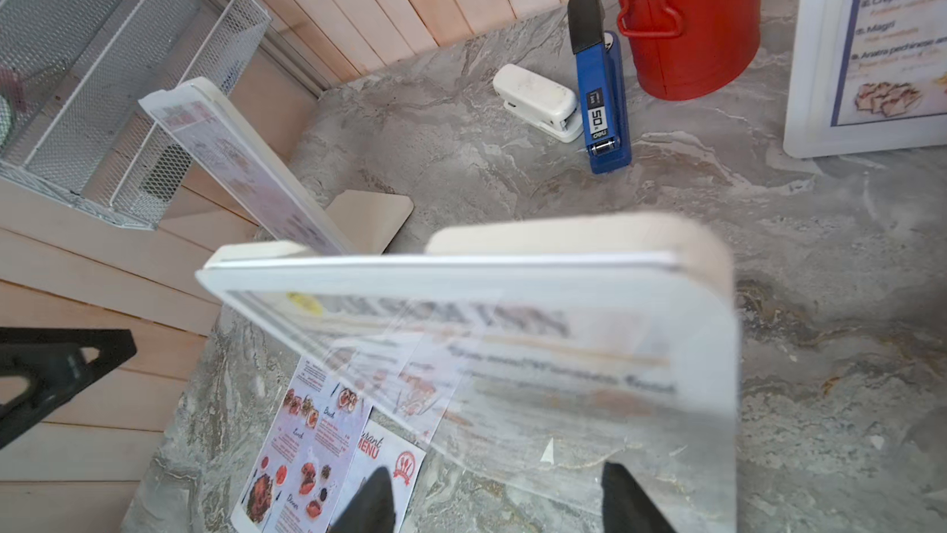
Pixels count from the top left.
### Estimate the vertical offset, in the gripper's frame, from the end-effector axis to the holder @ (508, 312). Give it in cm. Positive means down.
-4

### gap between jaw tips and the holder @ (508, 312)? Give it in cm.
5

